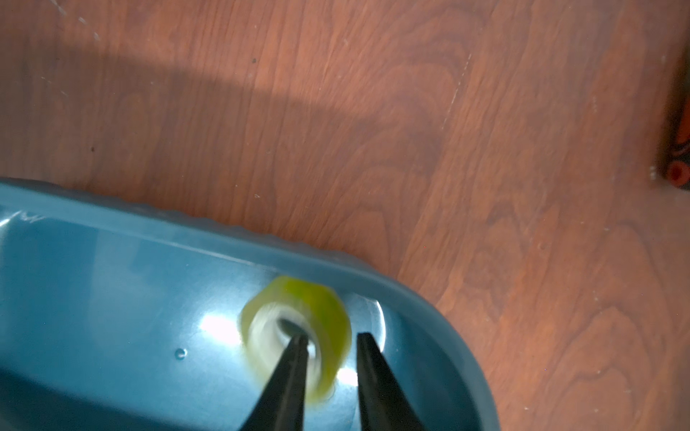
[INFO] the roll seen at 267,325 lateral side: left
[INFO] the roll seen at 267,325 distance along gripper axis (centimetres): 1.2
